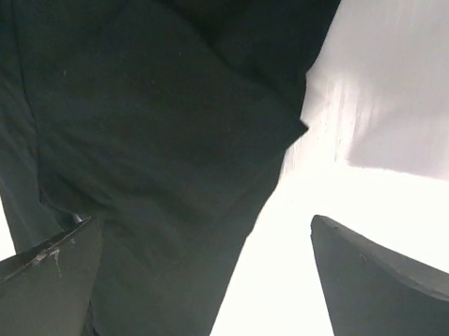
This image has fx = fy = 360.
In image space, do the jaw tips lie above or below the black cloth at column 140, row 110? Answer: In the photo, the jaw tips are below the black cloth at column 140, row 110.
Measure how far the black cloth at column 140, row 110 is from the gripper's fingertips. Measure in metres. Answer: About 0.096 m straight-line.
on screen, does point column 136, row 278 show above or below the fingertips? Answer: In the camera image, point column 136, row 278 is below the fingertips.
